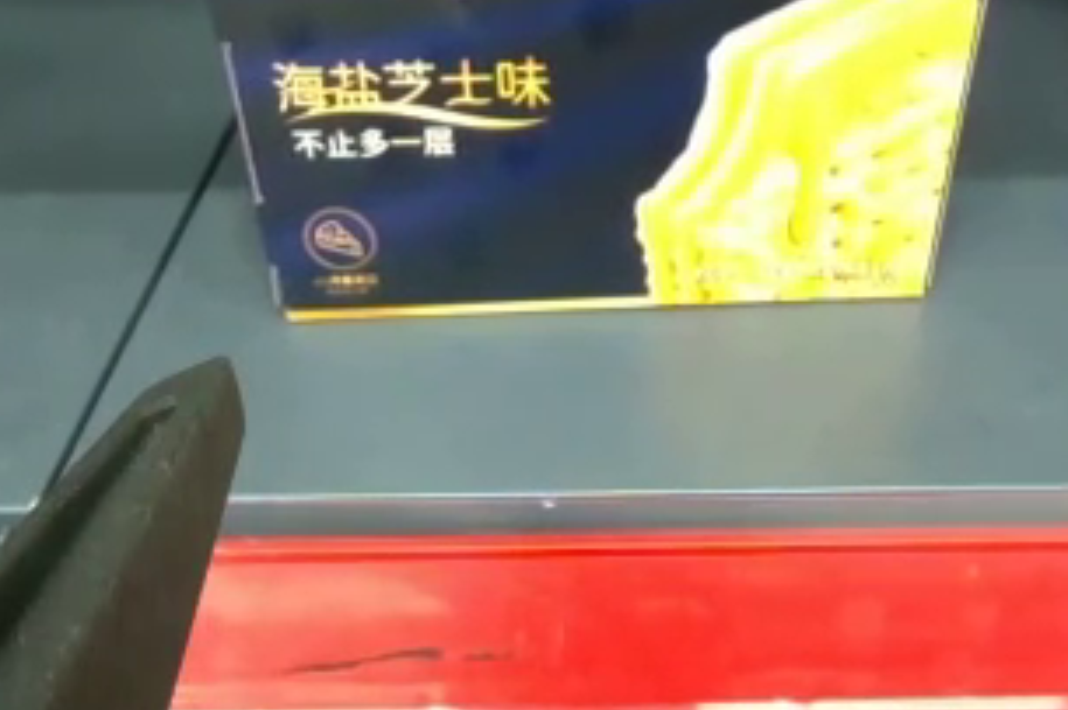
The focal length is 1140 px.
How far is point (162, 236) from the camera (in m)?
0.34
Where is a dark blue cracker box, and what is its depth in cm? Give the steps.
Pixel: (597, 68)
Edge pixels: (228, 76), (977, 52)
Size in pixels = sqrt((977 - 228)^2 + (76 - 52)^2) = 749 px
Physical size: about 18.7 cm
Depth = focal length * physical size / size in pixels = 1140 * 18.7 / 749 = 28.5 cm
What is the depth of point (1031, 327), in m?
0.31
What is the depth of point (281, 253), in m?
0.30
